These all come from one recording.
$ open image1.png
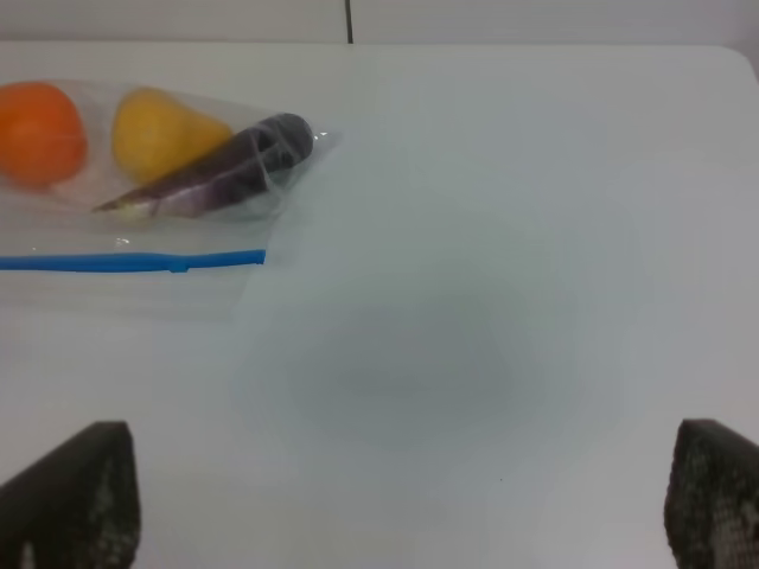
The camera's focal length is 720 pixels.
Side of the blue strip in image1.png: left.
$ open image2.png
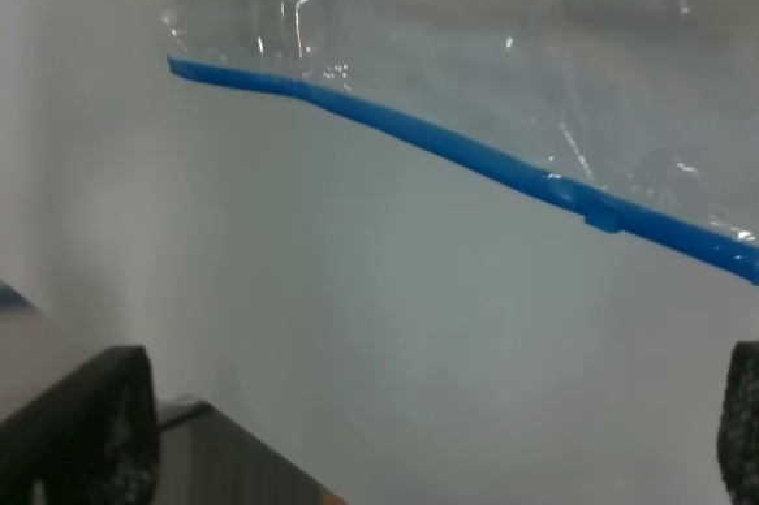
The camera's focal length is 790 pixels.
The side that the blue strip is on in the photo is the right.
